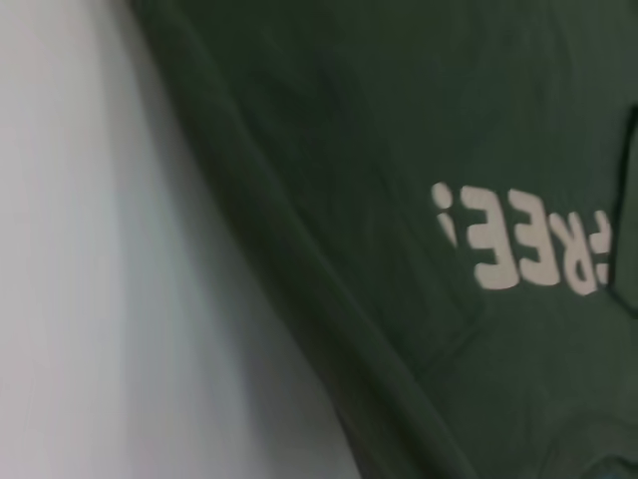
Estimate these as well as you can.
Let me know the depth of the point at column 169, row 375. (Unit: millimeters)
Approximately 188 mm.
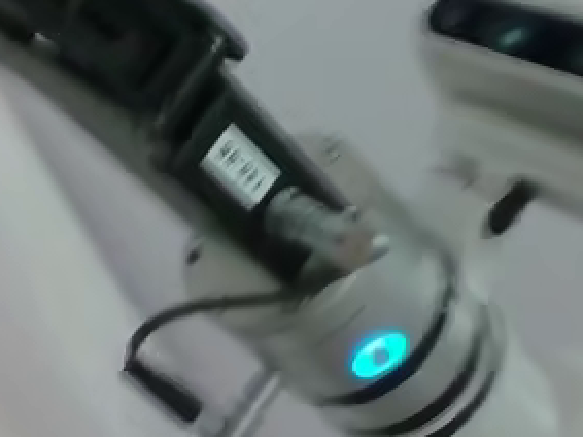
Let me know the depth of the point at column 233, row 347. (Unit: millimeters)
Approximately 665 mm.
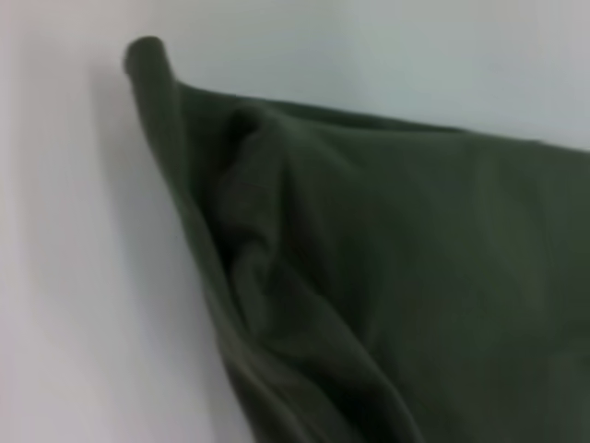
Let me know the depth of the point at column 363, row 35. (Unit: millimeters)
Approximately 303 mm.
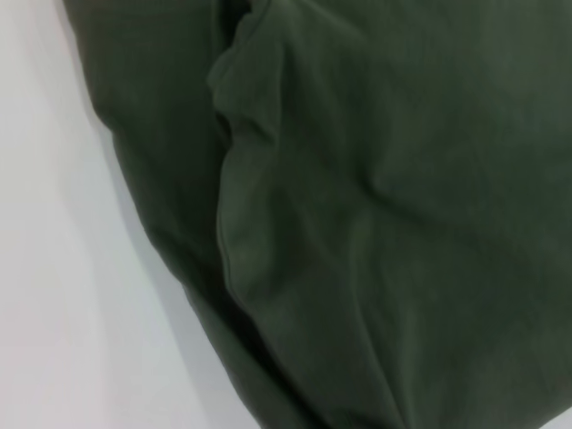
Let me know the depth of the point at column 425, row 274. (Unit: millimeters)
Approximately 244 mm.
